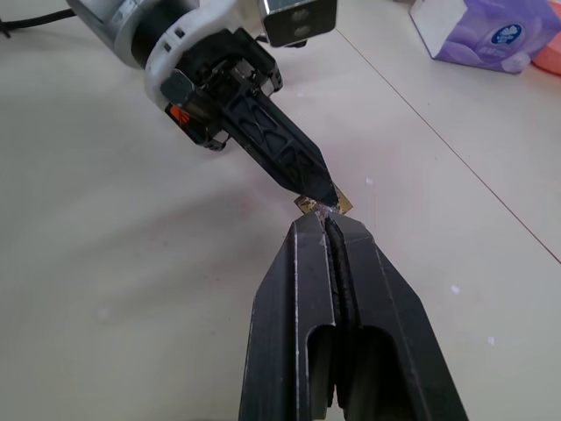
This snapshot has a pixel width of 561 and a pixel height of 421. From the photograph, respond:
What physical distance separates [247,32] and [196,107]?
0.166ft

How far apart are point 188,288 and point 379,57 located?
32.4cm

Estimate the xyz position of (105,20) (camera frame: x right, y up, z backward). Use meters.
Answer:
(-0.083, 0.093, -0.167)

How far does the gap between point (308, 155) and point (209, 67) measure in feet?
0.209

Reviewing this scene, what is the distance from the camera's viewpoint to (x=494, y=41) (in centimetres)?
39.1

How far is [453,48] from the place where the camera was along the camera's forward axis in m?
0.396

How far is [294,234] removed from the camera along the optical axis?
0.262 feet

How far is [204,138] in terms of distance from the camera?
0.189 m

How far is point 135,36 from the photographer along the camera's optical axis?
0.564 ft

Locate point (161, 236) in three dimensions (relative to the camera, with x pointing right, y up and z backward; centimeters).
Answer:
(-6.6, -1.5, -19.9)

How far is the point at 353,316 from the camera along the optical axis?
0.062 m

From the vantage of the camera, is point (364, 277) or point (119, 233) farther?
point (119, 233)

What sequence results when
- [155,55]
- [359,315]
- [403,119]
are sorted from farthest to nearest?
[403,119] > [155,55] > [359,315]

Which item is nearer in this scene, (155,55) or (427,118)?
(155,55)

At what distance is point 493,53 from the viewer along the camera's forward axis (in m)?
0.405

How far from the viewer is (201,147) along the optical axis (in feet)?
0.778

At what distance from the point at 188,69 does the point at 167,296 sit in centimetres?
11.4

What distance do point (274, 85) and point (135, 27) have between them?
7.8 cm

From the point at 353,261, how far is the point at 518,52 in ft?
1.580

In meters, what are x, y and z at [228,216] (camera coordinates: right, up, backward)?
(-0.030, -0.004, -0.217)

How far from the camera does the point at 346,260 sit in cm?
7.1

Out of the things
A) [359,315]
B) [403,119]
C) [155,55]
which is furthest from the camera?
[403,119]

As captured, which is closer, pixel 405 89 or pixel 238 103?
pixel 238 103
